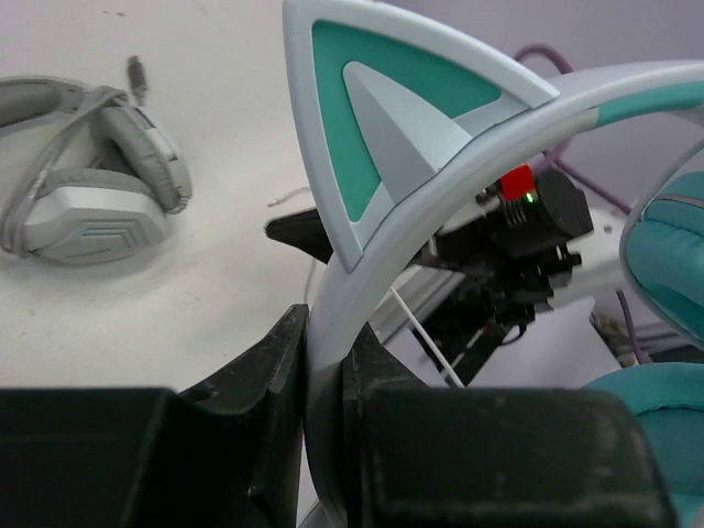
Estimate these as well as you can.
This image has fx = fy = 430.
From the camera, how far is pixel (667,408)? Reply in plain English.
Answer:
From the viewpoint of this photo, pixel (667,408) is 0.166 m away.
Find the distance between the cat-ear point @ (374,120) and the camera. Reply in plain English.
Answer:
Seen from the camera, the cat-ear point @ (374,120) lies at a depth of 0.081 m.
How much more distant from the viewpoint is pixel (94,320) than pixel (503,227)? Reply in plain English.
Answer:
The difference in camera distance, pixel (94,320) minus pixel (503,227), is 0.075 m.
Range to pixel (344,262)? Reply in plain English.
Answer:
Seen from the camera, pixel (344,262) lies at a depth of 0.091 m.
